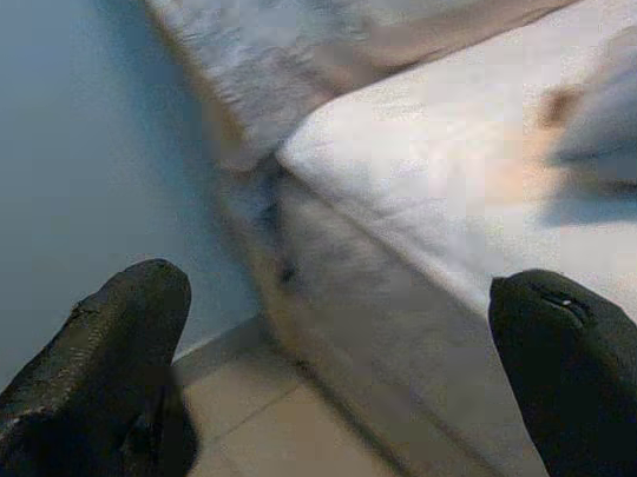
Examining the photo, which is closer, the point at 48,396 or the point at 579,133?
the point at 48,396

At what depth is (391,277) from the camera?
57.8 centimetres

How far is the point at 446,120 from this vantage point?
0.70 meters

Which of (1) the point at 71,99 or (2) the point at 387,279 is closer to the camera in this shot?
(2) the point at 387,279

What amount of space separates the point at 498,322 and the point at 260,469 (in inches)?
36.26

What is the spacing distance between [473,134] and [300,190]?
0.826 feet

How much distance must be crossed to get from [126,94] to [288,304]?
1.593 ft

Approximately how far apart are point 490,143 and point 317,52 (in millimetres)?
365

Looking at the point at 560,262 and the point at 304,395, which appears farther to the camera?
the point at 304,395

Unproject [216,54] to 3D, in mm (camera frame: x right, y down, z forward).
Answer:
(-152, -273, 716)

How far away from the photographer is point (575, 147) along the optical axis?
416 mm

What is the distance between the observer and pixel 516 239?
470mm

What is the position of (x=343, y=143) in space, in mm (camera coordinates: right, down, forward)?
(37, -139, 713)

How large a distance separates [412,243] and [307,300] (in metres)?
0.35

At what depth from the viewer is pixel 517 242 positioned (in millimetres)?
468

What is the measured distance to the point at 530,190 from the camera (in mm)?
512

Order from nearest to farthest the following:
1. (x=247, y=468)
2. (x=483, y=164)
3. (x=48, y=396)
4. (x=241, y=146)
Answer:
(x=48, y=396) < (x=483, y=164) < (x=241, y=146) < (x=247, y=468)

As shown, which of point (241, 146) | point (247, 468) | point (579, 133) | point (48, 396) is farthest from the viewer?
point (247, 468)

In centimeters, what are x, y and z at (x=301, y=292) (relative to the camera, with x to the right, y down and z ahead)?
(-3.1, 9.8, 86.1)

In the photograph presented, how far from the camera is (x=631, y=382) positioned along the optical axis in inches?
2.53

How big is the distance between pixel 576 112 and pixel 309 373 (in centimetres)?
79.0

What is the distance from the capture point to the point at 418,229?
21.50 inches

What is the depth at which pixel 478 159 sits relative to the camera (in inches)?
23.07
